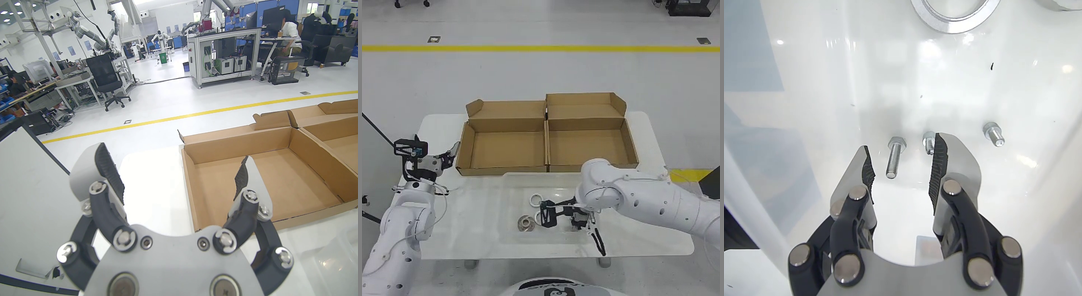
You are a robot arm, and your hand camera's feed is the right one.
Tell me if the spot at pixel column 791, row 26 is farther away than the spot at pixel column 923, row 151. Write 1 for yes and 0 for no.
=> 0
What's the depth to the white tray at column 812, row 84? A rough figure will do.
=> 5 inches.
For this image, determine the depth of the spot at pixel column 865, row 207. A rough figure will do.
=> 3 inches.
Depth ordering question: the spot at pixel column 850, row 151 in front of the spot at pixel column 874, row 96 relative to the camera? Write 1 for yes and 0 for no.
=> 0
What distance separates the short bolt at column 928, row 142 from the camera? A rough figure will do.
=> 6 inches.
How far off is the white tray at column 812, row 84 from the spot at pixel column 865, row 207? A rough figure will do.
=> 4 inches.
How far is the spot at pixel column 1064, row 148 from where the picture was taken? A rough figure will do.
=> 5 inches.
